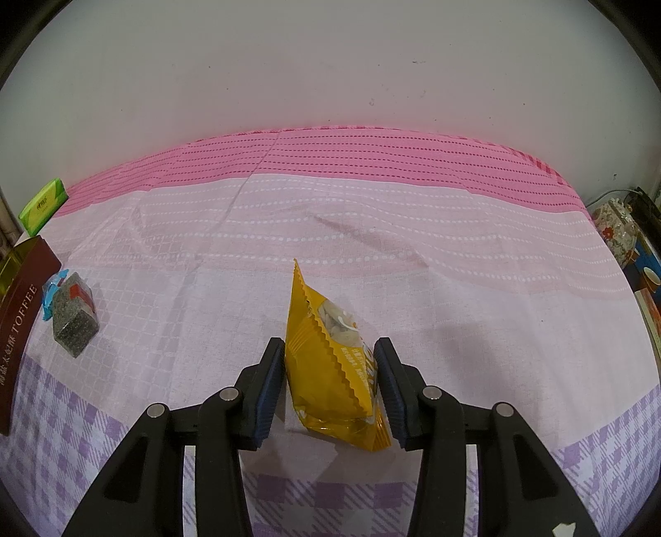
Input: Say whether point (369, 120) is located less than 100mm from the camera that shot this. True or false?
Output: False
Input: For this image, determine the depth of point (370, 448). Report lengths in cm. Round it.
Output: About 8cm
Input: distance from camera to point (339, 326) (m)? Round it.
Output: About 0.09m
